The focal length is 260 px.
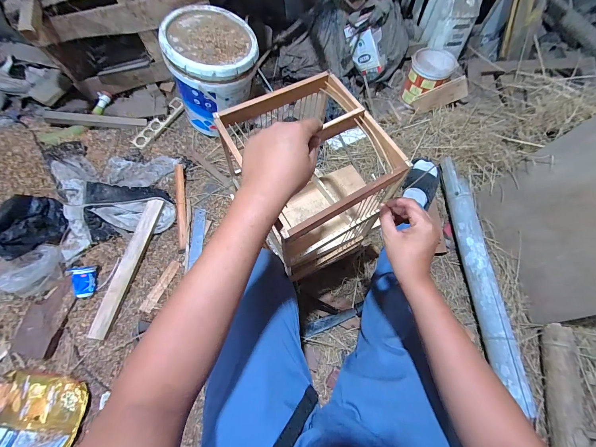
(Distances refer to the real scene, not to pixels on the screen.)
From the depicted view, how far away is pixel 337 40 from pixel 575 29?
3.876 feet

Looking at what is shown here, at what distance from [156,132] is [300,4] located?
40.43 inches

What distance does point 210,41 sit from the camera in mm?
867

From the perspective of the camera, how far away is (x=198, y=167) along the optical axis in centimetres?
105.0

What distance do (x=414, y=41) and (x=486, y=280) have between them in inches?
47.31

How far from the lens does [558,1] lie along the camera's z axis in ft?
4.249

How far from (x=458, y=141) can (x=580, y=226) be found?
1.493 feet

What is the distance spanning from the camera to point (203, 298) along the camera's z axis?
0.271m

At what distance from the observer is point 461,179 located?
0.954 m

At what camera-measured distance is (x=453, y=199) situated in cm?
93.9

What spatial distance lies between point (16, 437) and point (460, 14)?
2088 millimetres

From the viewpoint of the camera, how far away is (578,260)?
78.9cm

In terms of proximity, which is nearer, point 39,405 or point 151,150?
point 39,405

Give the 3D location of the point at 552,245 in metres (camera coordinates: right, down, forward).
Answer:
(0.805, 0.069, 0.827)

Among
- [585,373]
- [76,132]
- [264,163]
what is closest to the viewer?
[264,163]

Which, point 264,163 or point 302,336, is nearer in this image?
point 264,163

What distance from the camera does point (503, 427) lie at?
0.316 m

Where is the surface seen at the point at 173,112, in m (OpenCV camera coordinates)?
(-0.530, -0.472, 1.117)

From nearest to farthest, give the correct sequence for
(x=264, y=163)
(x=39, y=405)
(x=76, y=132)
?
(x=264, y=163) → (x=39, y=405) → (x=76, y=132)

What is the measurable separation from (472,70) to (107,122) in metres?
1.623

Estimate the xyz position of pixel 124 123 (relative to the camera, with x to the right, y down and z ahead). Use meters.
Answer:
(-0.717, -0.415, 1.089)

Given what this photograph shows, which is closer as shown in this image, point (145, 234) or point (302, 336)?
point (302, 336)

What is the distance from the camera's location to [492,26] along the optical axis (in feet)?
4.292
